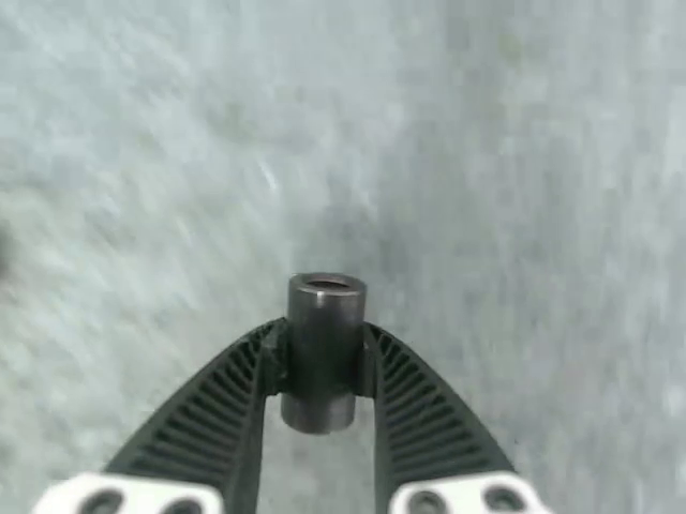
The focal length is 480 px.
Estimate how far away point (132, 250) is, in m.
0.149
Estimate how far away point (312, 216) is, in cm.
15.2
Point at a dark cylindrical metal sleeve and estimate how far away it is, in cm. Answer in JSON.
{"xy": [325, 300], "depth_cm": 10.7}
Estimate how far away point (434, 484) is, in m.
0.075
